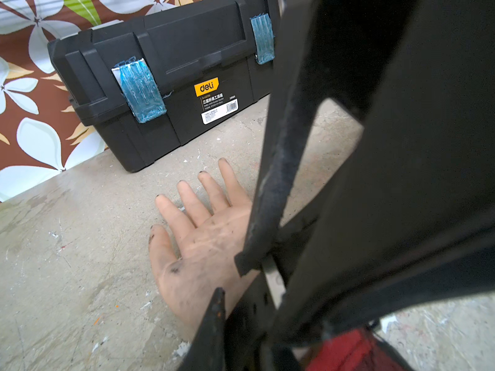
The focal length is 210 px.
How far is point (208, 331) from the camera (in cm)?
6.9
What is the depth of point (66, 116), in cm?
44.4
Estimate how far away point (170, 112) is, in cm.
34.3
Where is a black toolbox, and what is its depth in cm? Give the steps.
Position in the image: (194, 41)
Edges: (74, 109), (257, 63)
Apparent span = √((257 - 74)² + (109 - 63)²) = 189 px
True span ≈ 31.6 cm
Distance = focal length · true span / apparent span = 210 · 31.6 / 189 = 35.1 cm
